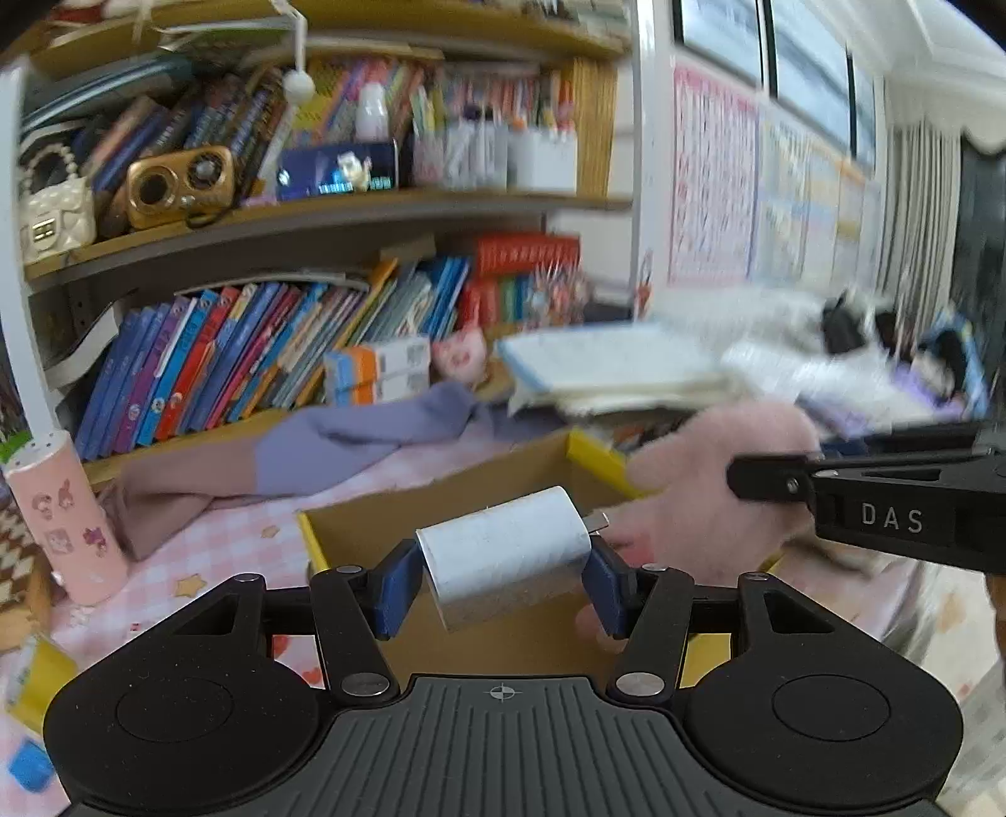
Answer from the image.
Does moving the white USB charger block at [506, 557] to where the open cardboard box at [376, 521] is mean moving it farther from the camera or closer to the camera?
=> Farther.
Imagine the robot picked up the pink checked cloth at [207, 546] and placed it at the white USB charger block at [506, 557]. Would it have moved the object closer to the camera or farther from the camera?
=> Closer.
Is the open cardboard box at [376, 521] to the right of the pink checked cloth at [207, 546] or to the left of it, in the image?
=> Right.
